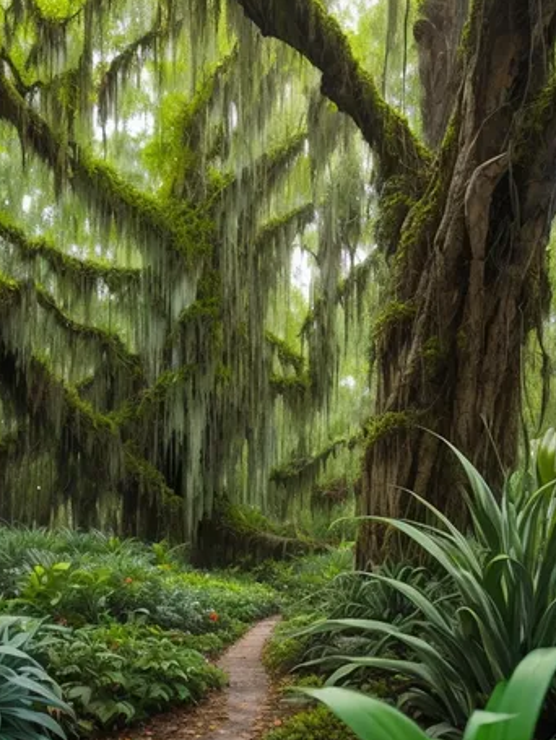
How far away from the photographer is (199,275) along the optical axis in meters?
11.1

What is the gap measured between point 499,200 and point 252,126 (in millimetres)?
5040

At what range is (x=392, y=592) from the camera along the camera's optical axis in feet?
13.1

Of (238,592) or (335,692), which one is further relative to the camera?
(238,592)

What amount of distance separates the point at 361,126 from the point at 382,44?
3.11 m

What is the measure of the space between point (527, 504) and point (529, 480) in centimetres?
62

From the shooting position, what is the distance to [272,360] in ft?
41.3

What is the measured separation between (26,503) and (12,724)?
8877mm

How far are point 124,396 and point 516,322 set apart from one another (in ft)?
26.2

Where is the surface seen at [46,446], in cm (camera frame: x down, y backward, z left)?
(103, -1054, 312)

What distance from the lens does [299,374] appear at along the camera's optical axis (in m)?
12.9

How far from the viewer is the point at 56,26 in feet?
28.2

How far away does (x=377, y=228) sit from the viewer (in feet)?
17.9

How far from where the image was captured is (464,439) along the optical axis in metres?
4.43

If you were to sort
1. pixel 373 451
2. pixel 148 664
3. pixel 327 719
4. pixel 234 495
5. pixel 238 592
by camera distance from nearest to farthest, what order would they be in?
pixel 327 719 < pixel 148 664 < pixel 373 451 < pixel 238 592 < pixel 234 495

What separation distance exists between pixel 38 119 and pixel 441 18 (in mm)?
4664

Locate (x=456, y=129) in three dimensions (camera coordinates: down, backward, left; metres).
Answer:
(-1.46, -4.69, -1.08)

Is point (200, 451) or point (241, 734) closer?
point (241, 734)

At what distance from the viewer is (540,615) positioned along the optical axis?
96.2 inches

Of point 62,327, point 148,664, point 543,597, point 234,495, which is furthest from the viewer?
point 234,495

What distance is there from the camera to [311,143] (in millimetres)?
8201

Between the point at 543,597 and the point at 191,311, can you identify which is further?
the point at 191,311

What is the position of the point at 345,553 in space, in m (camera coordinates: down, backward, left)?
(2.64, -11.48, -0.97)
